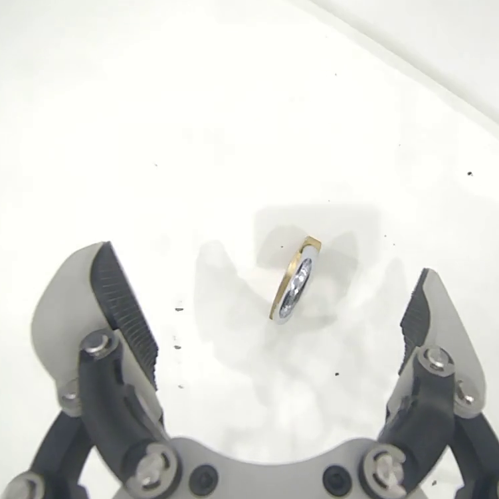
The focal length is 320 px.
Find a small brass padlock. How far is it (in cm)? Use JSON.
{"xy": [293, 284], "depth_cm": 17.5}
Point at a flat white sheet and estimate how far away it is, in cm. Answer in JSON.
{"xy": [381, 31], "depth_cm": 17.3}
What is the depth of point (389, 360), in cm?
18.9
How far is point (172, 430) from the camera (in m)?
0.201
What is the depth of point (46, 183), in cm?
19.4
